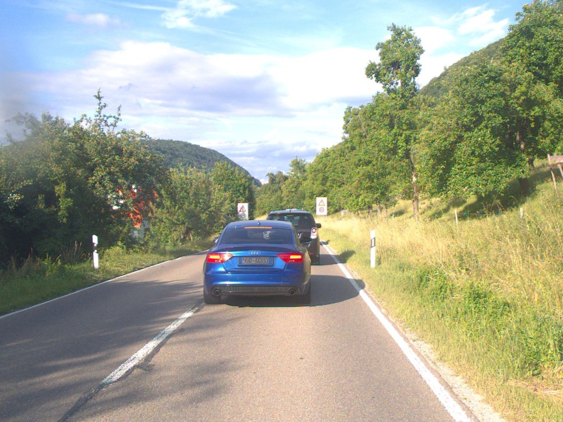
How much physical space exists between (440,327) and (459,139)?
767 inches

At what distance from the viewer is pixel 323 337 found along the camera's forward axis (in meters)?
7.53

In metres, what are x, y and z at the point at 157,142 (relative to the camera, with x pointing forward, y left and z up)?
(28.13, 5.72, 3.02)

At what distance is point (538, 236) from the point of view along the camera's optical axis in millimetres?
11739

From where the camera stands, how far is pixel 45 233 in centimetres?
1979

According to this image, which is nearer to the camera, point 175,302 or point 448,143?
point 175,302

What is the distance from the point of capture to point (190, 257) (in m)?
23.2

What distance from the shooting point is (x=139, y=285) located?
45.4 feet

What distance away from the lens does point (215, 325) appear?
8.45 m

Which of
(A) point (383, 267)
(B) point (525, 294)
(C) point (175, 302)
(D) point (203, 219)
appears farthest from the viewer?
(D) point (203, 219)

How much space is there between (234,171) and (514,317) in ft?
243

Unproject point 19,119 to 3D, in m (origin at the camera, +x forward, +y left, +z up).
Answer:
(26.32, 11.10, 3.72)

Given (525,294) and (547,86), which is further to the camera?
(547,86)

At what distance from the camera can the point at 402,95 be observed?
101 feet

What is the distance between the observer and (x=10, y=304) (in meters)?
10.6

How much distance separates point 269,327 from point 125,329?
6.36 ft

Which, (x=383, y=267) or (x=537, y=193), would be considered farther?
(x=537, y=193)

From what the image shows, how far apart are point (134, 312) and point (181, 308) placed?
727 mm

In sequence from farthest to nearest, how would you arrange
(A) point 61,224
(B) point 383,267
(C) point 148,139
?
(C) point 148,139
(A) point 61,224
(B) point 383,267

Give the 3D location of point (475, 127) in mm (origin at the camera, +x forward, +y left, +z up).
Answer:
(26166, -8570, 3532)

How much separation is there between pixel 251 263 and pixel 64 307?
349cm

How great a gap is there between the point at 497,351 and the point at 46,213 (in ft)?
53.0

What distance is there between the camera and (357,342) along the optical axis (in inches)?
282
